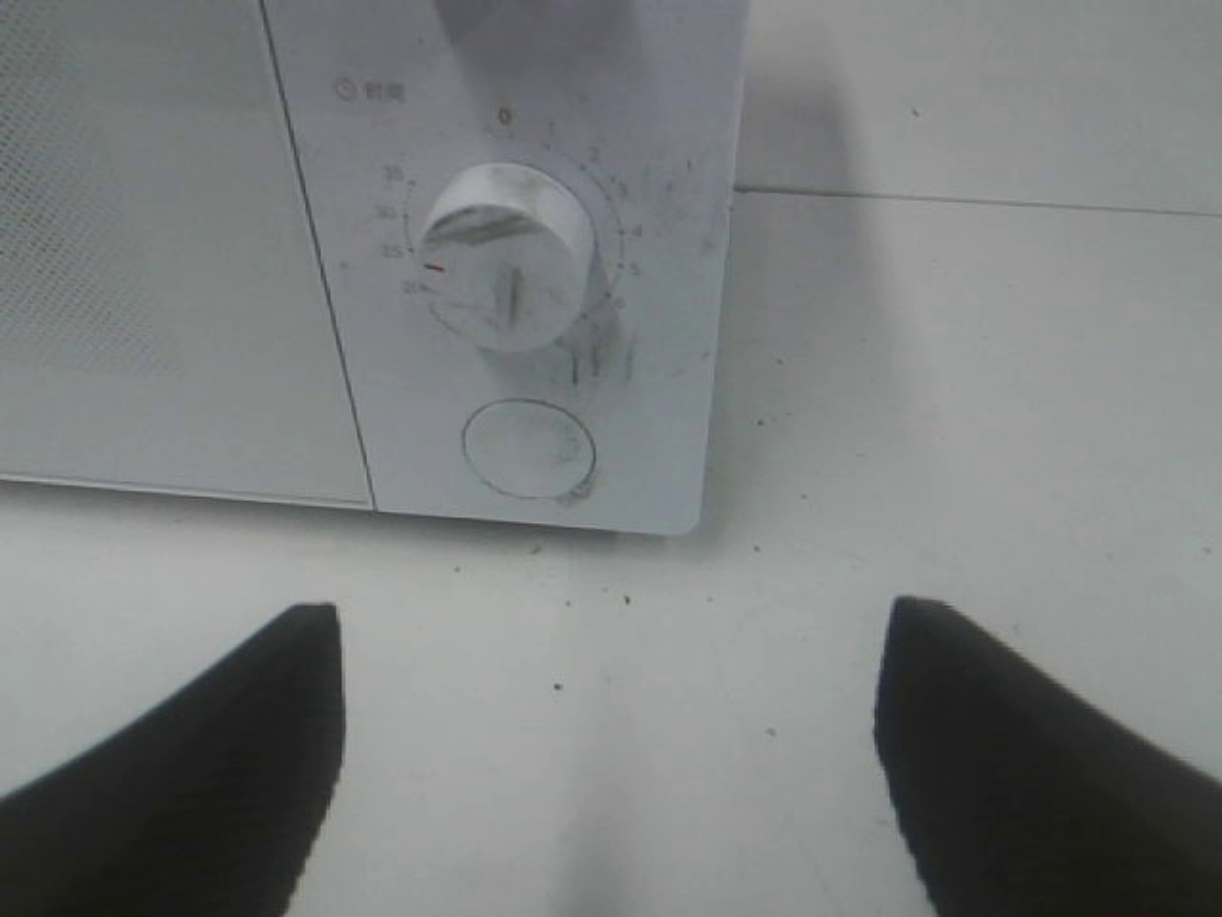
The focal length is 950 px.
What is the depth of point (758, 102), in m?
0.556
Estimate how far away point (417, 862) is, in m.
0.216
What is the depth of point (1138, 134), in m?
0.530
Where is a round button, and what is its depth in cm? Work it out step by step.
Pixel: (527, 447)
Opposite edges: (464, 448), (594, 448)
Apparent span = 594 - 464 = 130 px
Physical span ≈ 3.5 cm
Distance from the camera = focal length · physical span / apparent span = 950 · 3.5 / 130 = 25.6 cm
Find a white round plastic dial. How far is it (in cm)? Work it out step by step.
Pixel: (506, 239)
Opposite edges: (487, 348), (522, 166)
Apparent span = √((522 - 487)² + (348 - 166)²) = 185 px
Physical span ≈ 4.0 cm
Distance from the camera = focal length · physical span / apparent span = 950 · 4.0 / 185 = 20.5 cm
